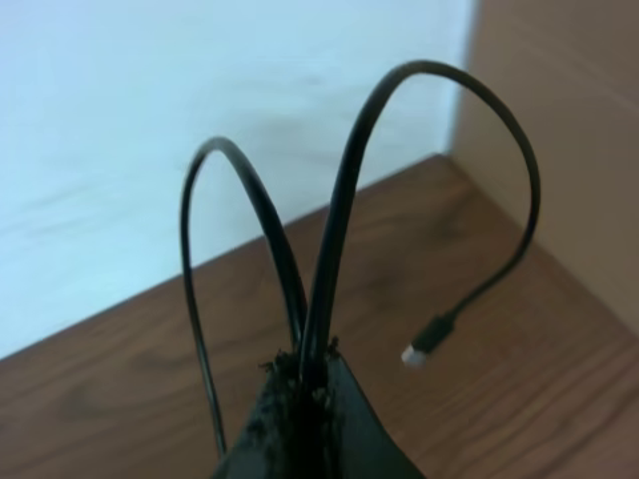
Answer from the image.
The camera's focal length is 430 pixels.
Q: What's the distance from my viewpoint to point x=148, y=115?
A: 303 millimetres
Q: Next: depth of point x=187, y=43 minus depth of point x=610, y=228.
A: -71 millimetres
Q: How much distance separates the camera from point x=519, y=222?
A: 452 millimetres
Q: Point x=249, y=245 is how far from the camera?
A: 460 millimetres
